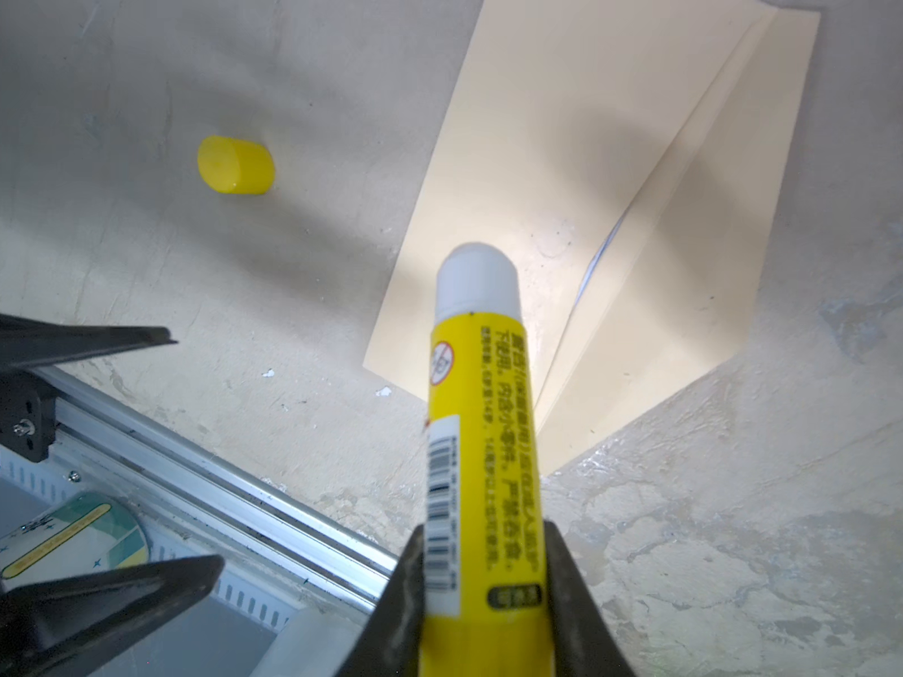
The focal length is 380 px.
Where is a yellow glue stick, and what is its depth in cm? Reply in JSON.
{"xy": [487, 633], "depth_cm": 6.4}
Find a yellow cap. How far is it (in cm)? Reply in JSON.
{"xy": [235, 163], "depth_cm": 18.6}
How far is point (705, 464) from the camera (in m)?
0.204
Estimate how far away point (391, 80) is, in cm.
18.3
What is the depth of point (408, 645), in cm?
6.3
